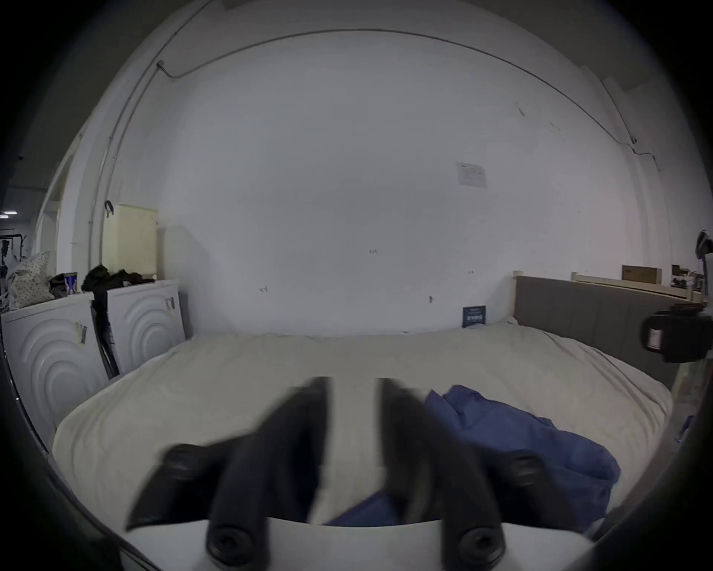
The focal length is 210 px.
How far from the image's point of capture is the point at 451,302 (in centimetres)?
119.3

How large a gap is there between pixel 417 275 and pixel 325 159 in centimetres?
87.2

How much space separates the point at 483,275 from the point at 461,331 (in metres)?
0.406

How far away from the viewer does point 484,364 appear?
668 mm

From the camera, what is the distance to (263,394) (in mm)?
542

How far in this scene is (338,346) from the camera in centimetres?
96.0

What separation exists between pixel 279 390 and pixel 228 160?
1.400m

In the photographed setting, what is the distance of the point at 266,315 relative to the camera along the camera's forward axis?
1.181 metres

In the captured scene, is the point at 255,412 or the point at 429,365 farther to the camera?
the point at 429,365

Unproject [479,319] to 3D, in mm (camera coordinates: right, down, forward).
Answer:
(791, 213, 1205)

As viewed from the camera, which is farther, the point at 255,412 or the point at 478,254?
the point at 478,254

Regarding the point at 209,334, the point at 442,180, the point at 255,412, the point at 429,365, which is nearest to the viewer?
the point at 255,412

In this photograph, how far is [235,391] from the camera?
537mm

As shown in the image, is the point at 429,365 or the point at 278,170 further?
the point at 278,170

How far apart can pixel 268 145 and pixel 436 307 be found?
4.761ft

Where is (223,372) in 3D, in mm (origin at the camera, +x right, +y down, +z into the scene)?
(-492, 316, 642)

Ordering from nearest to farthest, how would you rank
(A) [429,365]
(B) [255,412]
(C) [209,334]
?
(B) [255,412], (A) [429,365], (C) [209,334]

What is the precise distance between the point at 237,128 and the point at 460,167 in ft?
5.022

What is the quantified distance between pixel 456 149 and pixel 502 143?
46.5 cm

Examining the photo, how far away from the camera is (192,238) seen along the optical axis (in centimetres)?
112.8

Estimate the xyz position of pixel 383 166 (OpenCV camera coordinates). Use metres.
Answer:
(0.157, -0.701, 1.105)

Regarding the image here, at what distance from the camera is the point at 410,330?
1.202 m

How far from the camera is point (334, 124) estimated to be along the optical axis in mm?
1066
